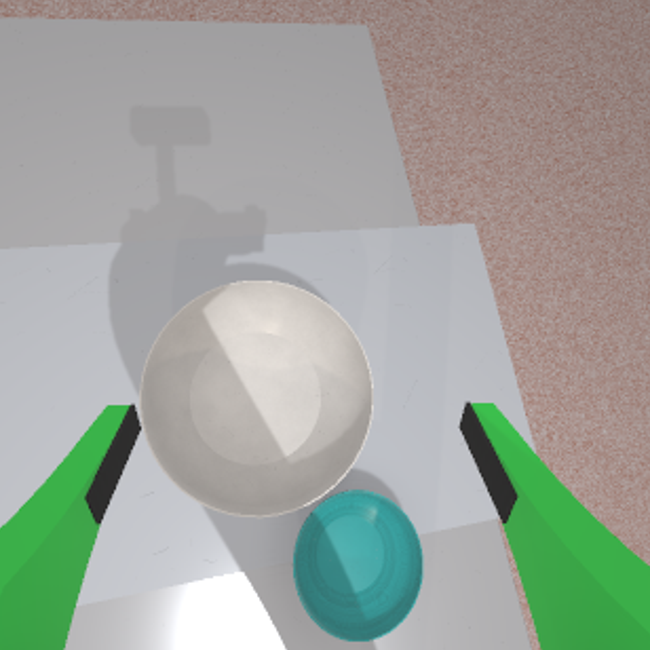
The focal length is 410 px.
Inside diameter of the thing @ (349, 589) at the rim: 12.8 cm
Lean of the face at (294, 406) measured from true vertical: 90 degrees
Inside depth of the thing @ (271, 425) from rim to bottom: 6.6 cm
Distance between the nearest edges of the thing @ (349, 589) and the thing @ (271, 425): 2.2 cm
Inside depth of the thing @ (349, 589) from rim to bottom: 3.1 cm
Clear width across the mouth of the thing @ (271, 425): 21.8 cm
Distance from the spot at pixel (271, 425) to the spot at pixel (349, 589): 18.2 cm
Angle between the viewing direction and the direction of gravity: 20 degrees
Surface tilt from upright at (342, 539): 90 degrees
